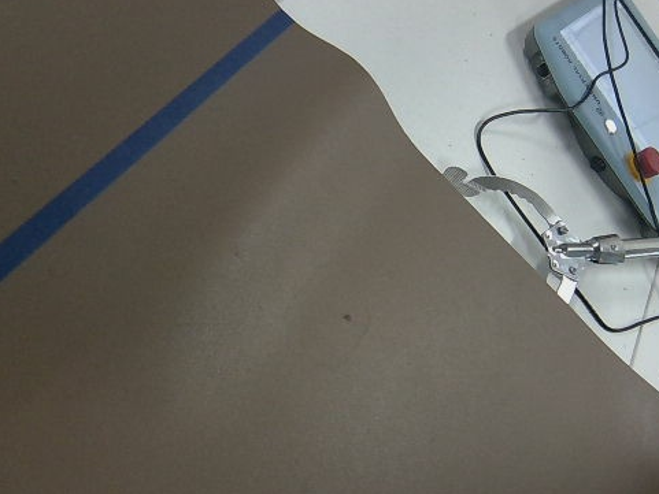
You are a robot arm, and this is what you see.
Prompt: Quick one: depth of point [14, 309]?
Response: Roughly 22.4 centimetres.

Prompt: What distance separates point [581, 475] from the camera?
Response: The depth is 34.3 centimetres.

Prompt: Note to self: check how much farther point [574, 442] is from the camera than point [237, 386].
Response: Just about 9.1 centimetres.

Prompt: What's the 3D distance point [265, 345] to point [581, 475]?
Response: Somewhere around 19.9 centimetres.

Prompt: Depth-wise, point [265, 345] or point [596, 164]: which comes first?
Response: The nearer one is point [265, 345].

